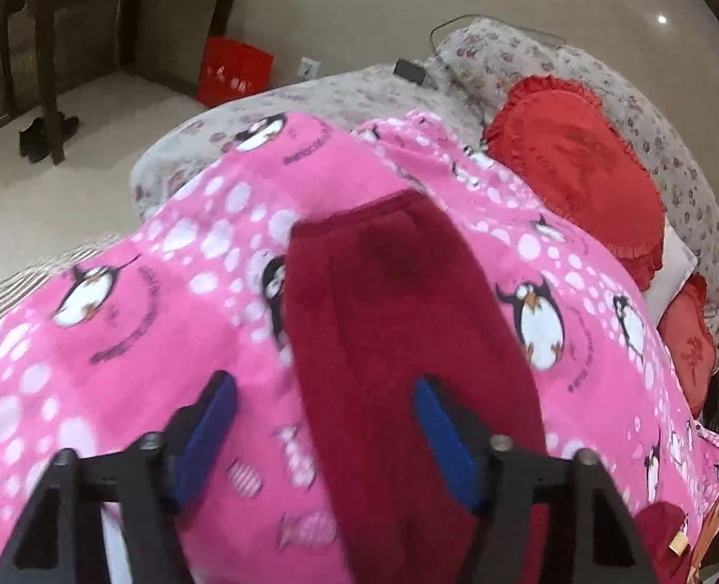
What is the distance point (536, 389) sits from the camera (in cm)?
12.7

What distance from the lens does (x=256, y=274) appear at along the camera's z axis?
139mm

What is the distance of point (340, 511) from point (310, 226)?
0.108 metres

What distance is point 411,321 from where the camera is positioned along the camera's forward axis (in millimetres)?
126

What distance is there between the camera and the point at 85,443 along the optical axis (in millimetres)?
71

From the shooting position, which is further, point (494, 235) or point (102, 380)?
point (494, 235)

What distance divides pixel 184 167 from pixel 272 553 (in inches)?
9.96

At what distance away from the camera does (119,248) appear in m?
0.136

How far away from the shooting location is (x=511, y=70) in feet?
1.641

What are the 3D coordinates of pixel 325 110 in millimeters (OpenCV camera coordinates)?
(-35, -214, 334)

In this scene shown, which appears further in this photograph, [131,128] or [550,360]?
[131,128]

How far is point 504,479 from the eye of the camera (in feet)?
0.198

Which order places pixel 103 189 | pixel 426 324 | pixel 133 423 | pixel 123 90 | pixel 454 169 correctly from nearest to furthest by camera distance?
pixel 133 423
pixel 426 324
pixel 454 169
pixel 103 189
pixel 123 90

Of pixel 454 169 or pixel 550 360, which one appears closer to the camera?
pixel 550 360

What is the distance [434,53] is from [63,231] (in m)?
1.070

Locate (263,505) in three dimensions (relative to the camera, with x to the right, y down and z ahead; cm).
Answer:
(-2.7, 6.4, 7.8)

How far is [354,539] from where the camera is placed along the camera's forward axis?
0.080 m

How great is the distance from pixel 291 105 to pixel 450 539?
15.59 inches

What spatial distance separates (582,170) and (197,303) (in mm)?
576

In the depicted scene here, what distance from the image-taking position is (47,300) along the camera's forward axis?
0.096 metres

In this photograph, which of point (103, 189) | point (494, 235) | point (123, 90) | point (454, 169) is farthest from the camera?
point (123, 90)

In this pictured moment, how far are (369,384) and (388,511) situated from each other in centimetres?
4.6

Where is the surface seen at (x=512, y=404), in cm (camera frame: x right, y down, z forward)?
(6.5, 4.6, 11.7)
